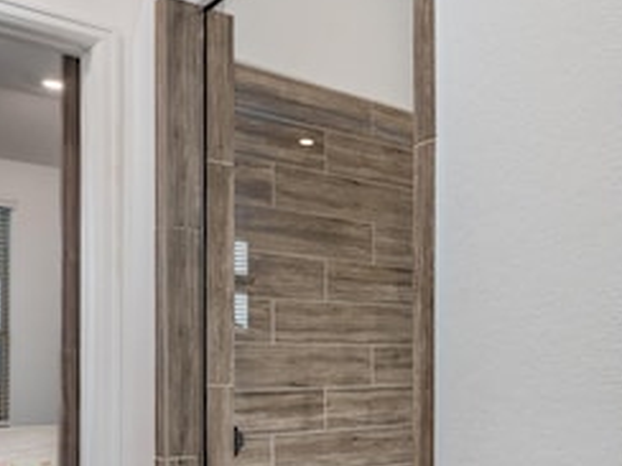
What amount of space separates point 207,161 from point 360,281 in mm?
812

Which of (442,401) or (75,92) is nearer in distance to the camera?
(442,401)

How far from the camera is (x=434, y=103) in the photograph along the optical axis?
44.7 inches

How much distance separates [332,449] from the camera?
2.58m

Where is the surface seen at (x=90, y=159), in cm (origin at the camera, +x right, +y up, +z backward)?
(-59, 19, -237)

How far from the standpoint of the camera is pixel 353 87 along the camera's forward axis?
2.80 meters

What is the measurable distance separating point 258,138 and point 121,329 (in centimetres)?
79

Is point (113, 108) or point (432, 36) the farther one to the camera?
point (113, 108)

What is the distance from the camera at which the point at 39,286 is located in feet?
21.5

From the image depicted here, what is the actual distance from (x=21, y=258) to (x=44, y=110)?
1.75 m

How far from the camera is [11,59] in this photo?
4.26 m

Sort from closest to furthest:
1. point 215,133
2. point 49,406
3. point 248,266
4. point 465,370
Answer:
point 465,370
point 215,133
point 248,266
point 49,406

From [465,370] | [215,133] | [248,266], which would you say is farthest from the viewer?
[248,266]

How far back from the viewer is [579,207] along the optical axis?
0.87 meters

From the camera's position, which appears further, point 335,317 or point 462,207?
point 335,317

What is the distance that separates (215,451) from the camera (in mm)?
1980

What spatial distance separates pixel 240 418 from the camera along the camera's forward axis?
2.44 m

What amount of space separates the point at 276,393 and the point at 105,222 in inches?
28.9

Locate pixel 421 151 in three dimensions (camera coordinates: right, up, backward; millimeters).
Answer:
(170, 121, -1145)

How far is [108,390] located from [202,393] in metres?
0.37

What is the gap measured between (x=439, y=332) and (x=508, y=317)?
0.48ft

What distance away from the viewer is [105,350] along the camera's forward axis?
2251 mm

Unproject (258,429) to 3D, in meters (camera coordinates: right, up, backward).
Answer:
(-0.16, -0.64, -2.48)
